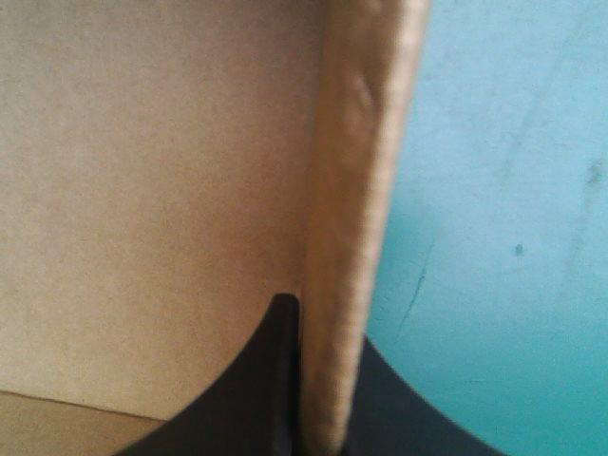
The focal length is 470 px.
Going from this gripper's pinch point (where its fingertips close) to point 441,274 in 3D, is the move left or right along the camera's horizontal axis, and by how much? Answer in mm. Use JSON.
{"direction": "right", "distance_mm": 52}

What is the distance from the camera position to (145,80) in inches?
6.80

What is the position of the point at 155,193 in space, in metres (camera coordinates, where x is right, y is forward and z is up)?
(-0.056, 0.179, 0.005)

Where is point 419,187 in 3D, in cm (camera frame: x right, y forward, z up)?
(4.4, 17.6, 0.7)

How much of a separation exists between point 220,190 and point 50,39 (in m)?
0.081

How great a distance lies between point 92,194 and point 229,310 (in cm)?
6.9

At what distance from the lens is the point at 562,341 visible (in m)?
0.183

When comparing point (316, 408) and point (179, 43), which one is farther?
point (179, 43)

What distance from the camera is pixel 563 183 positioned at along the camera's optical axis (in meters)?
0.174

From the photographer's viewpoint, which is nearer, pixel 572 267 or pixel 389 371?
pixel 389 371

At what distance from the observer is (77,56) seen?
172mm

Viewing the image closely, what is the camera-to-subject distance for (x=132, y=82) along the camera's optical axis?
0.173m

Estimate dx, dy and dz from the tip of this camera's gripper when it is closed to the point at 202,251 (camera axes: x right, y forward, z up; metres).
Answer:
(-0.040, 0.060, 0.015)

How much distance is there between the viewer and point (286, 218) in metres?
0.178

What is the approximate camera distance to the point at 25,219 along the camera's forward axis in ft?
0.598

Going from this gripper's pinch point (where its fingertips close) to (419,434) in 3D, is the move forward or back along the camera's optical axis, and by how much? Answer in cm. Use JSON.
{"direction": "back", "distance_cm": 5.8}

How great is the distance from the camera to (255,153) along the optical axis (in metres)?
0.175

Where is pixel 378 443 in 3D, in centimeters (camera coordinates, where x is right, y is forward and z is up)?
(1.0, 6.2, -3.1)

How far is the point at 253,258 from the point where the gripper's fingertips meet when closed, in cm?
6.4

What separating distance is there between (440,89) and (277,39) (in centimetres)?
6.1

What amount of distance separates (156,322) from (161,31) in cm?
11.0

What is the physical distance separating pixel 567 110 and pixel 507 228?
47 millimetres

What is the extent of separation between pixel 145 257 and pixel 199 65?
0.076 m

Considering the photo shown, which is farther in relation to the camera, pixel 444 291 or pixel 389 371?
pixel 444 291

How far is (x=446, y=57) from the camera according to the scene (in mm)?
169
